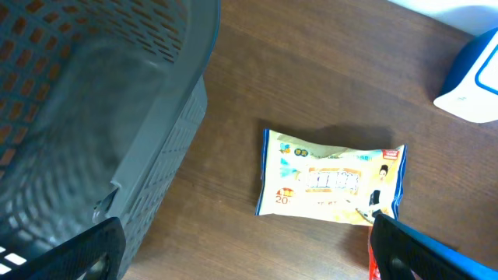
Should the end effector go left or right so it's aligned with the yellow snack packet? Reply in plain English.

Right, that's it.

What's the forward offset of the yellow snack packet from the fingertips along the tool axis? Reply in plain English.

Approximately 9.7 inches.

